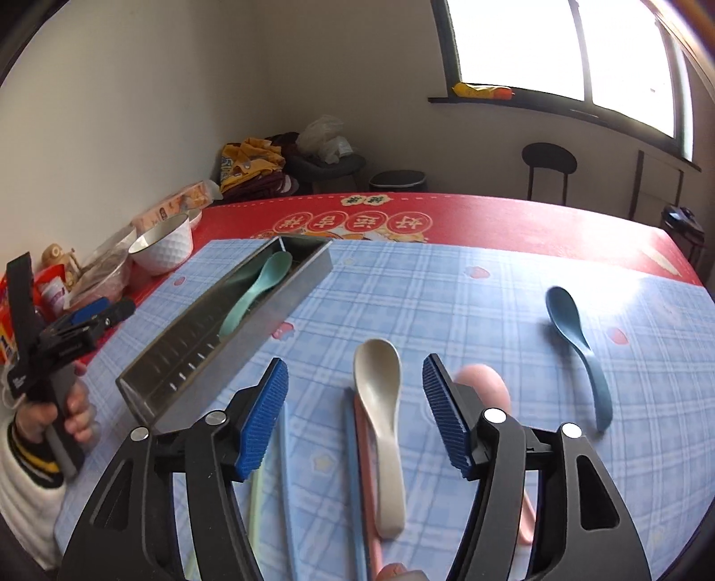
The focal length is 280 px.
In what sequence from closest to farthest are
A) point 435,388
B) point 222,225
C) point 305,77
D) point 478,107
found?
point 435,388 → point 222,225 → point 478,107 → point 305,77

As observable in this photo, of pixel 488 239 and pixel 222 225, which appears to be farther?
pixel 222 225

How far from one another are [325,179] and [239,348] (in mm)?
917

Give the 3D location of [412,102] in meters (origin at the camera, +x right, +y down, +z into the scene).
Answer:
(0.254, -0.820, 0.935)

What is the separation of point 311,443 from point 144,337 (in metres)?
0.30

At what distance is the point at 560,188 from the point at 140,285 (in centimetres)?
145.5

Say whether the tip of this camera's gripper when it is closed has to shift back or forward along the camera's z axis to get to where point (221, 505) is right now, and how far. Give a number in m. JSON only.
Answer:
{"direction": "back", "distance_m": 0.087}

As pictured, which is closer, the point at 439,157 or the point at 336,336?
the point at 336,336

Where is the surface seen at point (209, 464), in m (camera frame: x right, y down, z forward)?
(-0.037, 0.043, 0.055)

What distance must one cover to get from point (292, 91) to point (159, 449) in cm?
145.6

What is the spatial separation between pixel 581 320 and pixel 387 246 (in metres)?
0.26

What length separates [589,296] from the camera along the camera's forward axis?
0.744ft

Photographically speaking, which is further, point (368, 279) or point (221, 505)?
point (368, 279)

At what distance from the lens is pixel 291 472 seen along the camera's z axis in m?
0.16

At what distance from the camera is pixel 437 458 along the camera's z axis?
0.504 ft

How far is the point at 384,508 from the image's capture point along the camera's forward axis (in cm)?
12.1

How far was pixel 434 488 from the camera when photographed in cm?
13.8

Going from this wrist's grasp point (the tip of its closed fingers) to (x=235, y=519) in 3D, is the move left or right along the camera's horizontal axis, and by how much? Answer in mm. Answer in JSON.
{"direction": "left", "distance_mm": 27}

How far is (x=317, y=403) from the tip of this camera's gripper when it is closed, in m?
0.09

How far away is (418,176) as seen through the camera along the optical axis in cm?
103.5

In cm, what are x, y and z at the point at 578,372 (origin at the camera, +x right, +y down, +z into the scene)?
(19.1, 6.4, 16.9)

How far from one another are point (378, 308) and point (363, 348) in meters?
0.07

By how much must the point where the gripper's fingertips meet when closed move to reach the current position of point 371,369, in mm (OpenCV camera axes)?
(13, 18, 73)

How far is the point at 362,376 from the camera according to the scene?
0.20 meters

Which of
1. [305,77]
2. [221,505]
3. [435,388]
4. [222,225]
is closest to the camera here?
[221,505]

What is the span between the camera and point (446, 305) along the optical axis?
0.26 metres

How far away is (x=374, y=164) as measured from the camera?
1172mm
